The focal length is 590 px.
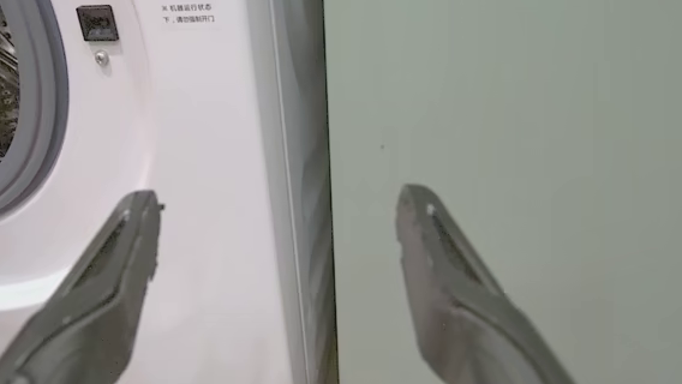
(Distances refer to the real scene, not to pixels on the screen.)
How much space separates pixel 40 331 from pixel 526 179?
0.326 metres

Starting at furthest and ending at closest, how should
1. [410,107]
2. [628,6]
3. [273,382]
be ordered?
[273,382]
[410,107]
[628,6]

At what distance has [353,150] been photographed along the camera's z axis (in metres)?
0.358

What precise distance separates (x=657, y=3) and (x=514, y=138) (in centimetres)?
9.9

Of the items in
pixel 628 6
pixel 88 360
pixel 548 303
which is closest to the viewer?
pixel 88 360

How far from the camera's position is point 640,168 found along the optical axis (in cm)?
35.4

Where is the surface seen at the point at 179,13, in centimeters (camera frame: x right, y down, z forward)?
(-8.8, -9.6, 30.4)

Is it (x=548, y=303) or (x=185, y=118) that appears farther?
(x=548, y=303)

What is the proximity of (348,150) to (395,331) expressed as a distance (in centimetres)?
16.3

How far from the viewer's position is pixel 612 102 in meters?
0.329

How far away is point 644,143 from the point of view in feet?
1.128

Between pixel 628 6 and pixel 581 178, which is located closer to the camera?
pixel 628 6

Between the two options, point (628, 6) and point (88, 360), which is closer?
point (88, 360)

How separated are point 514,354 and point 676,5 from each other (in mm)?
282

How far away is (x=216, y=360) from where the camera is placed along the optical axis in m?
0.494

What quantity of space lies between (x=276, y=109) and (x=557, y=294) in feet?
0.741

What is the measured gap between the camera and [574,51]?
0.312 meters

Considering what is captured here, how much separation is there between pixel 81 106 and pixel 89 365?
1.116ft

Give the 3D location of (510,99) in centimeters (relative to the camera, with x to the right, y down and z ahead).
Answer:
(9.2, -5.1, 33.1)

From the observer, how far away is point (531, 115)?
33.7 centimetres

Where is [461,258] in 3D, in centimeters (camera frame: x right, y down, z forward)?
(1.8, 1.0, 9.2)

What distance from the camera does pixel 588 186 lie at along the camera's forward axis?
364 mm

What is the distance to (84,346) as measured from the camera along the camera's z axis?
0.073 m
